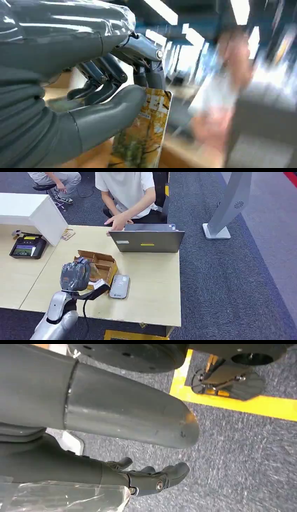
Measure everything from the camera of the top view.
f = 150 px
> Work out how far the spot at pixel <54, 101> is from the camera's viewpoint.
62.5 centimetres
